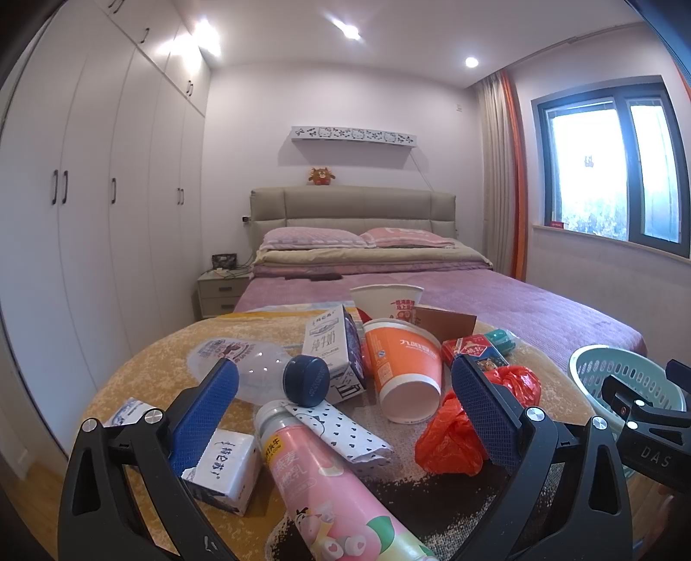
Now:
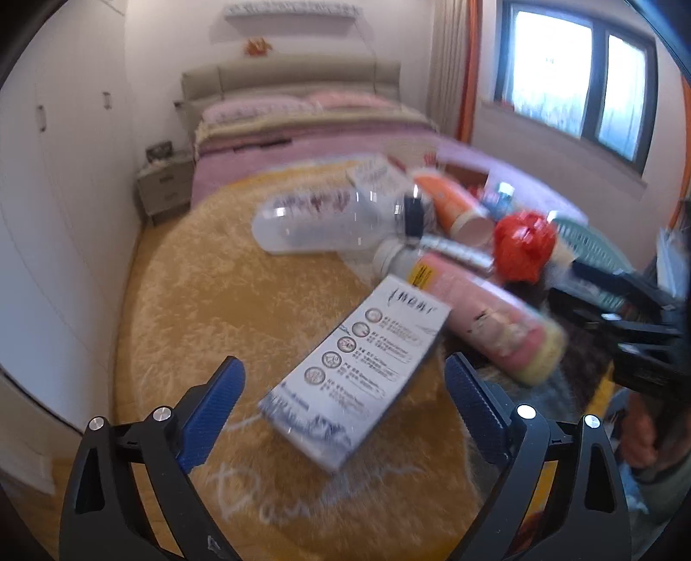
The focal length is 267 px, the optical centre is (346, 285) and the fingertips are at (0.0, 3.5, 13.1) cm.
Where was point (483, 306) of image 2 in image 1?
[308, 502]
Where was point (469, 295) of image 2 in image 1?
[299, 486]
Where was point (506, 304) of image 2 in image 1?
[338, 511]
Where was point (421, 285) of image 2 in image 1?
[270, 456]
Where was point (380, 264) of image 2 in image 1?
[257, 423]
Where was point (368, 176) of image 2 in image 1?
[318, 328]
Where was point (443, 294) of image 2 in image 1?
[279, 474]
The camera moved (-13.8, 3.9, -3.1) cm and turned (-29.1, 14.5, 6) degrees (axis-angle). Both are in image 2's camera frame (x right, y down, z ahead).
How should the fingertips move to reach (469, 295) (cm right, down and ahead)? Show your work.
Same point in image 1: (299, 486)
Lens distortion: significant, but it mostly cancels in the depth
Without the rotation = (299, 486) rotated by (29.1, -14.5, -6) degrees = (254, 334)
Disparity in x = 254 - 469 = -215 px
Pixels from centre = 254 - 346 = -92 px
Depth = (focal length · move right - pixels from centre · move ahead) / disparity = (267 · (-13.8) - (-92) · (-3.1)) / (-215) = (-3684.6 - 285.2) / (-215) = -3969.8 / (-215) = 18.5 cm
Right of the camera ≈ 9.2 cm
Down from the camera ≈ 0.7 cm
From the fingertips = (right, down, depth) - fingertips = (9.2, 0.7, 18.5) - (0.0, 3.5, 13.1) = (9.2, -2.8, 5.4) cm
If I closed now, would that point be between the fingertips? no
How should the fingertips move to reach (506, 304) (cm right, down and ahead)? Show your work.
Same point in image 1: (338, 511)
Lens distortion: too large to triangulate
Depth by eye ≈ 16.3 cm
Right of the camera ≈ 11.2 cm
Down from the camera ≈ 1.4 cm
From the fingertips = (right, down, depth) - fingertips = (11.2, 1.4, 16.3) - (0.0, 3.5, 13.1) = (11.2, -2.1, 3.2) cm
If I closed now, would that point be between the fingertips? no
